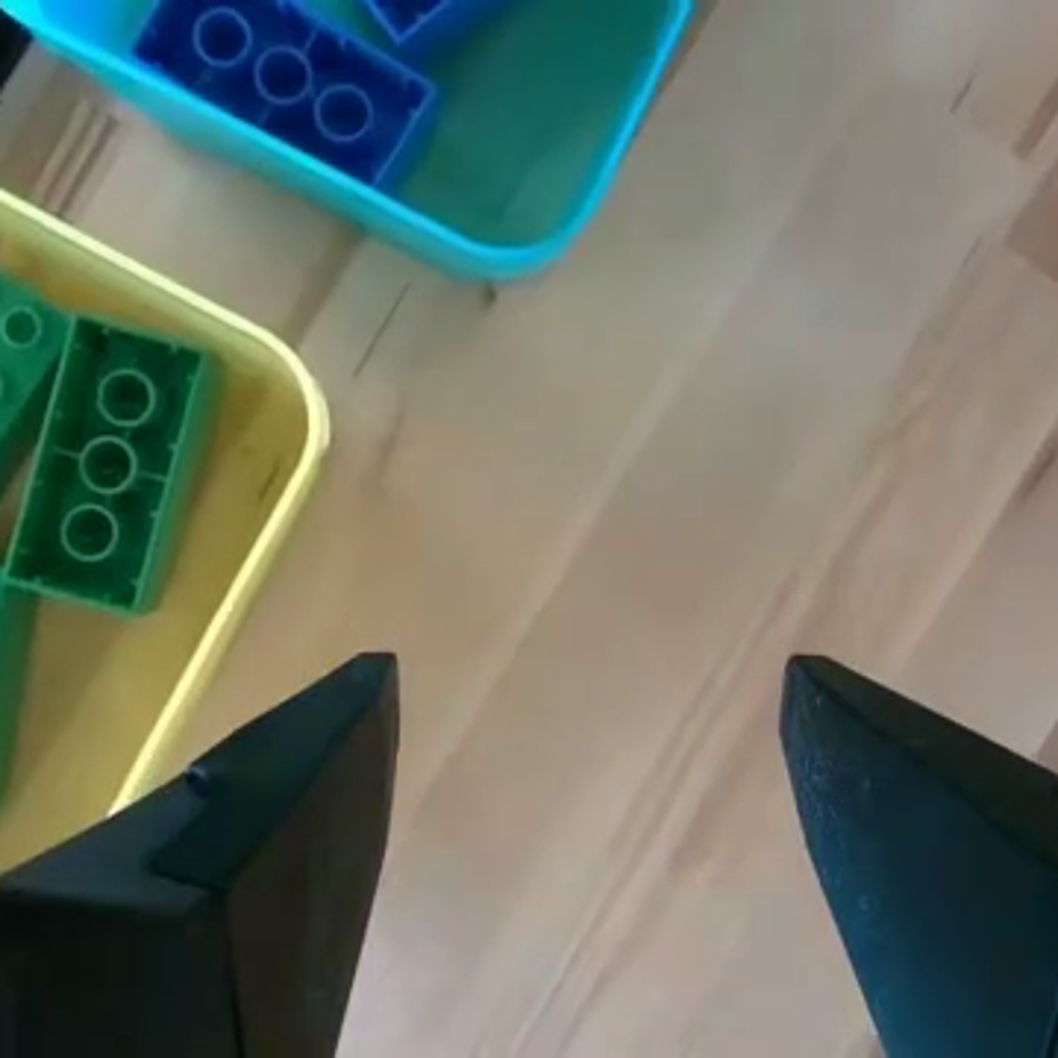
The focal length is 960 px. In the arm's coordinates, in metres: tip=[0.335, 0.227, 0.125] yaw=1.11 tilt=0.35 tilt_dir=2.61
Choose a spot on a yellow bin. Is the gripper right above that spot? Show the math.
Yellow bin: pixel (265, 445)
Spot straight below the gripper: (548, 611)
Offset right in the picture ~ -0.071 m
Offset up in the picture ~ 0.043 m
Picture right, in the arm's axes = (cos(yaw), sin(yaw)) = (cos(1.11), sin(1.11)) = (0.445, 0.896)
Picture up, in the arm's axes = (-sin(yaw), cos(yaw)) = (-0.896, 0.445)
Move = offset right * picture right + offset up * picture up = -0.071 * (0.445, 0.896) + 0.043 * (-0.896, 0.445) = (-0.070, -0.044) m
Goal = tip + move = (0.335, 0.227) + (-0.070, -0.044) = (0.265, 0.183) m
Length of the move = sqrt((-0.070)**2 + (-0.044)**2) = 0.083 m
Lined up (within 0.02 m)? 0.083 >= 0.02, so no
